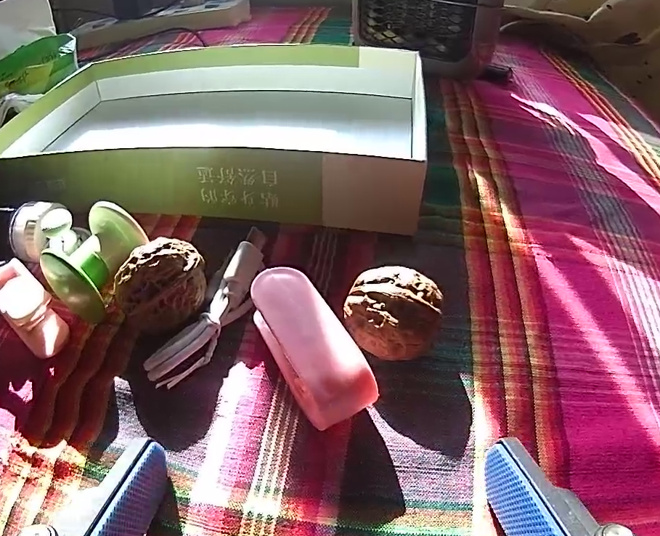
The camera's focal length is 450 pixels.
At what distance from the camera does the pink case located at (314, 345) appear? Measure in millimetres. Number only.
116

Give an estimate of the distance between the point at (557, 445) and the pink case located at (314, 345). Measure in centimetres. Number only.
8.0

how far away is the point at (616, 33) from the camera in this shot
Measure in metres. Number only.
0.416

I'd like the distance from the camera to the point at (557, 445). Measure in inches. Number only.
4.5

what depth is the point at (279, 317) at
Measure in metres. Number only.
0.121

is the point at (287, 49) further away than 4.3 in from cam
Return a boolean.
true

